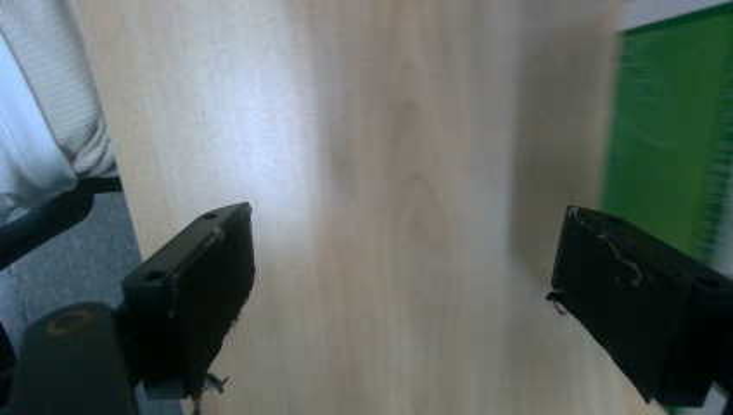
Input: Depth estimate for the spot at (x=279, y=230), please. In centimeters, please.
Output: It's roughly 16.6 centimeters from the lens.
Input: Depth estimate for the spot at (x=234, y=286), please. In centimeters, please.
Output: It's roughly 8.4 centimeters from the lens.
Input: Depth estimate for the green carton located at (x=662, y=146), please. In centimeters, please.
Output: It's roughly 12.7 centimeters from the lens.
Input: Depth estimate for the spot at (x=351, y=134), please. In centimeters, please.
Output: It's roughly 15.4 centimeters from the lens.
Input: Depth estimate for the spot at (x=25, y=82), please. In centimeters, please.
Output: It's roughly 18.6 centimeters from the lens.
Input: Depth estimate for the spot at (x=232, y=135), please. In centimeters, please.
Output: It's roughly 15.5 centimeters from the lens.
